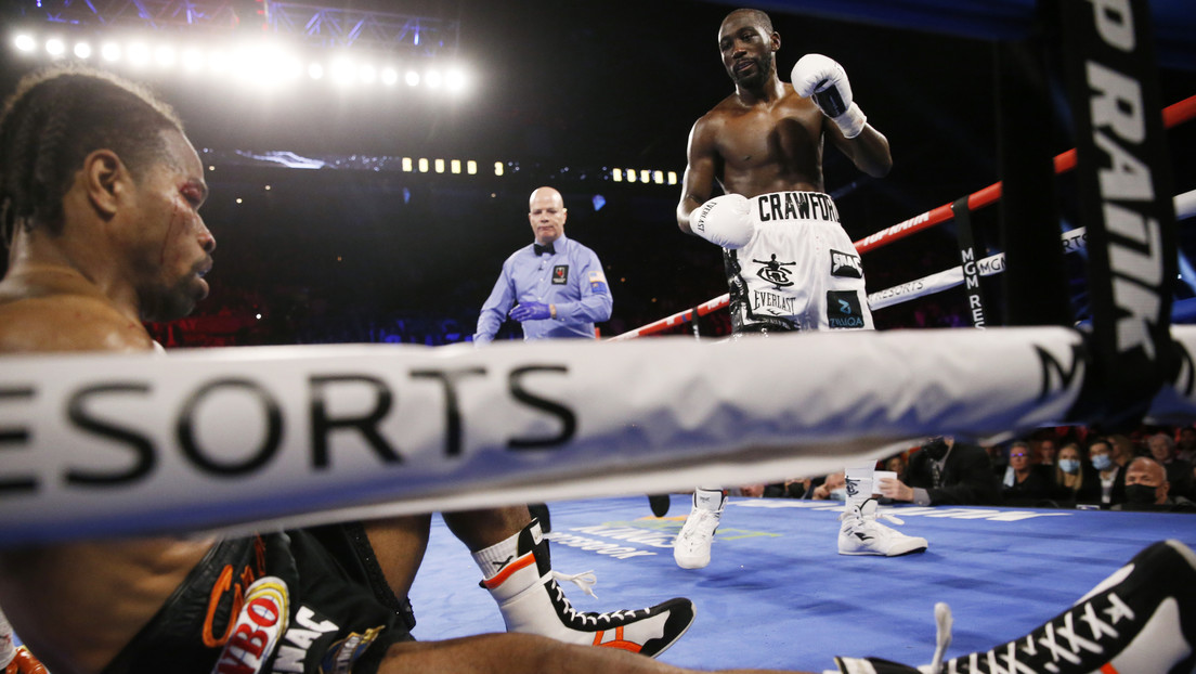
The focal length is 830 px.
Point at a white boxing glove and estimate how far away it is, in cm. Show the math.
Position in the image: (829, 91)
Edge pixels: (802, 57), (861, 130)
Size in the image = √((861 - 802)² + (130 - 57)²) = 94 px
Actual size ≈ 26.4 cm
Depth = focal length · actual size / size in the image = 830 · 26.4 / 94 = 233.1 cm
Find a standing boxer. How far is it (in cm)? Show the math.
Position in the image: (783, 230)
Edge pixels: (765, 14), (841, 551)
Size in the image = √((841 - 765)² + (551 - 14)²) = 542 px
Actual size ≈ 178.2 cm
Depth = focal length · actual size / size in the image = 830 · 178.2 / 542 = 272.9 cm
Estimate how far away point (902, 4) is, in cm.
120.4
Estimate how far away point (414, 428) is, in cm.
94.9
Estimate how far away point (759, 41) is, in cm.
283.5
